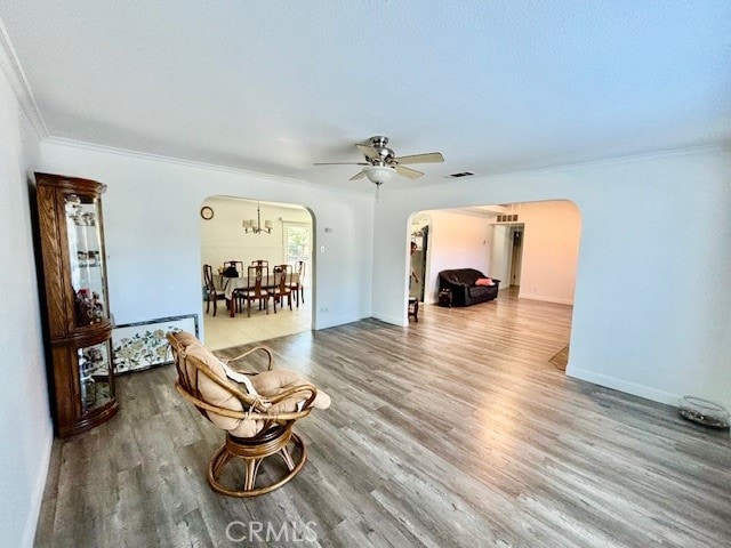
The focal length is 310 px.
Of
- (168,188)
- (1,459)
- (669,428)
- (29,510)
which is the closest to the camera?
(1,459)

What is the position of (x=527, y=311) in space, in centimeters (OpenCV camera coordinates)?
(385, 88, 739)

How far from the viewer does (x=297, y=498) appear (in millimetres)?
1884

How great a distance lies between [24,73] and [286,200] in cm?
310

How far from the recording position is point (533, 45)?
1.50 meters

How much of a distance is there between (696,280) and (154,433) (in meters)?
5.01

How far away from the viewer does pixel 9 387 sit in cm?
150

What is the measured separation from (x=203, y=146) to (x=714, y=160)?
4.86 metres

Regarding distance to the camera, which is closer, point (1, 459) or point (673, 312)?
point (1, 459)

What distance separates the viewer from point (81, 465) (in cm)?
212

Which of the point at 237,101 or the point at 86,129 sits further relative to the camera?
the point at 86,129

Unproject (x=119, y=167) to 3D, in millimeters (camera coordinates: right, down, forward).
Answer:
(-2673, -1160, 3369)

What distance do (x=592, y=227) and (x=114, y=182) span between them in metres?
5.31

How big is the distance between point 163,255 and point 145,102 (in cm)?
201

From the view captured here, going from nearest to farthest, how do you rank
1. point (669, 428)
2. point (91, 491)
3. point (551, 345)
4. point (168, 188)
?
point (91, 491) → point (669, 428) → point (168, 188) → point (551, 345)

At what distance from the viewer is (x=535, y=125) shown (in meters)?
2.48

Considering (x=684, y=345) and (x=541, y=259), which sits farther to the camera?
(x=541, y=259)

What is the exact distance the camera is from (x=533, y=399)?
3.18 m

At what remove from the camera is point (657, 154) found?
10.0ft

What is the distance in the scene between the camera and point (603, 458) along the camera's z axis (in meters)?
2.30

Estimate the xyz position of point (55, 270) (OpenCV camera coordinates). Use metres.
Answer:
(-2.35, -0.03, 2.35)

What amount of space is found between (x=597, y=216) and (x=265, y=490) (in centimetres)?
408

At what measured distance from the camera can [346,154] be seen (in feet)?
11.1
